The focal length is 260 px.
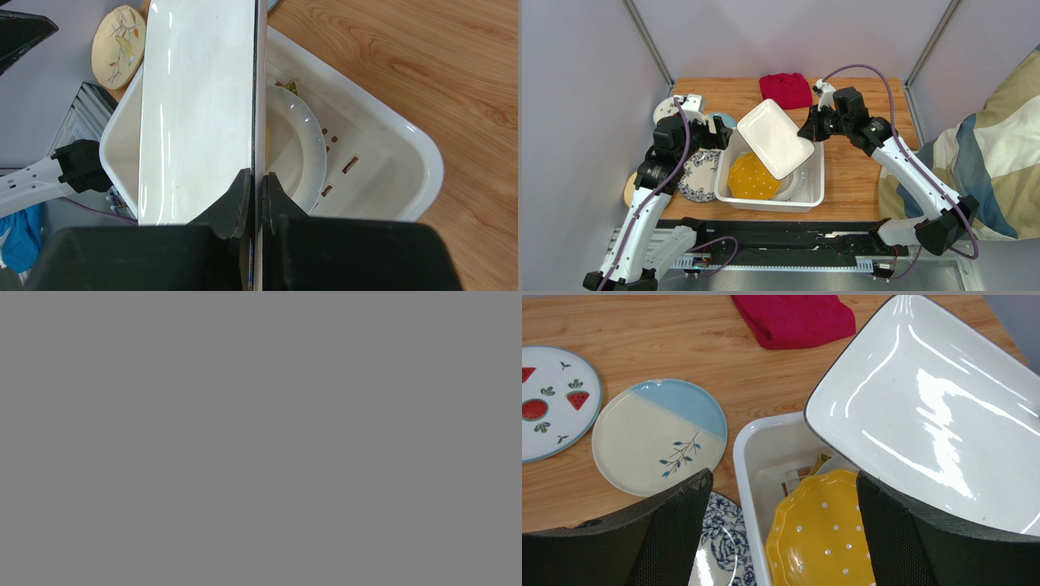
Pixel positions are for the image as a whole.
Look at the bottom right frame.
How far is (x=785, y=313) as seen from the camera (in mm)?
522

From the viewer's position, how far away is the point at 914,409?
23.8 centimetres

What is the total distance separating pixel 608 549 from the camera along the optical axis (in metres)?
0.063

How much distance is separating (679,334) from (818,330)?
27.8 cm

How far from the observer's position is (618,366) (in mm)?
471

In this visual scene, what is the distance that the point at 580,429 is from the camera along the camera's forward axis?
0.411m

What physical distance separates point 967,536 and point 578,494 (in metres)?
0.484

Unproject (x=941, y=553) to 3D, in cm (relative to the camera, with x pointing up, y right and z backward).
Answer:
(-2.9, 4.1, -6.8)

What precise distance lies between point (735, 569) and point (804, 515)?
13.6cm

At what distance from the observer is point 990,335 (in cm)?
67.0

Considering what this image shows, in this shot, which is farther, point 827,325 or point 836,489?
point 827,325

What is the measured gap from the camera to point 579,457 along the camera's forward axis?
0.407 meters

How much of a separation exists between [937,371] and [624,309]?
0.570 meters

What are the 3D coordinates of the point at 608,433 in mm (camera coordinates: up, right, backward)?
(15, -283, -418)

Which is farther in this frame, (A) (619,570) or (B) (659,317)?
(B) (659,317)

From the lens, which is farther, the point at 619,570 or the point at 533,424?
the point at 533,424

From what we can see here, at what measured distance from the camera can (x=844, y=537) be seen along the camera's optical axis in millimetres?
342
